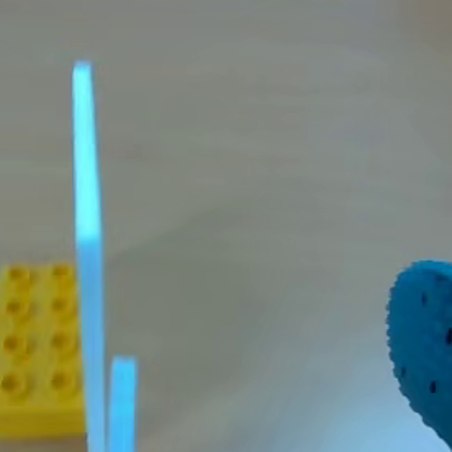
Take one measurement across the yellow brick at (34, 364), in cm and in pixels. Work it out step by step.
Physical size ≈ 6.1 cm
Edges: (31, 266), (37, 437)
Size in the image = √((37 − 31)² + (437 − 266)²) = 171 px
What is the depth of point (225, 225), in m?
0.291
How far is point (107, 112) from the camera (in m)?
0.343
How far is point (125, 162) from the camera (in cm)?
31.5
